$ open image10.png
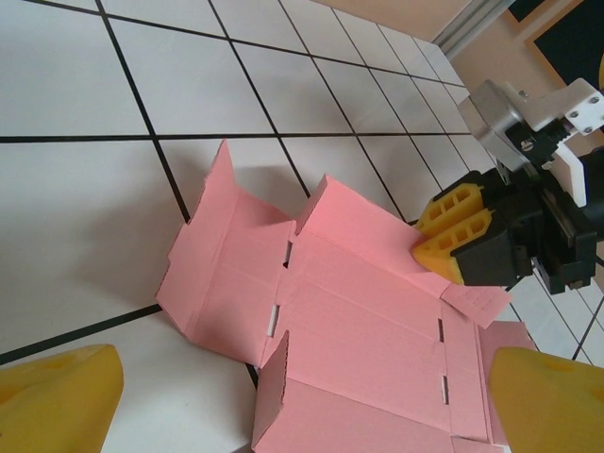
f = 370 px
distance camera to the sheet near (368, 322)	25.0 centimetres.
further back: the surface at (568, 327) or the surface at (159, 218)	The surface at (568, 327).
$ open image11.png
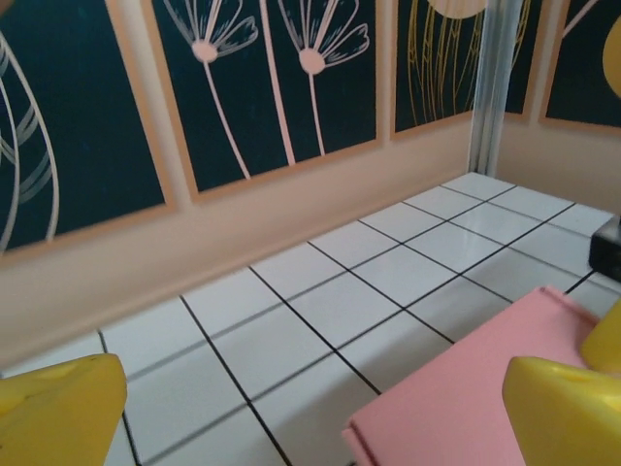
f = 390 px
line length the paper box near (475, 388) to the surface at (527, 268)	33.5 centimetres.
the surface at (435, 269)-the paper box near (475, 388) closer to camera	The paper box near (475, 388).
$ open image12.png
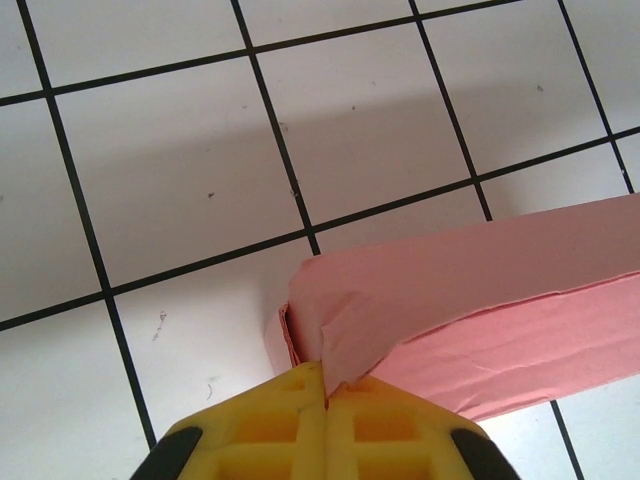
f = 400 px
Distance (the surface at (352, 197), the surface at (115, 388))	14.5 centimetres.
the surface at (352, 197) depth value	20.8 centimetres.
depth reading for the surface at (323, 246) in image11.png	57.3 centimetres.
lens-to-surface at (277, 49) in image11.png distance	48.6 centimetres.
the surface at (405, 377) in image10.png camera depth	24.6 centimetres.
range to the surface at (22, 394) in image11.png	7.1 centimetres.
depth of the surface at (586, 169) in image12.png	23.7 centimetres.
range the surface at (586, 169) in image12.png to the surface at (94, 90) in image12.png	27.7 centimetres.
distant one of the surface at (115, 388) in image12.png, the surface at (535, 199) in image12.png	The surface at (535, 199) in image12.png.
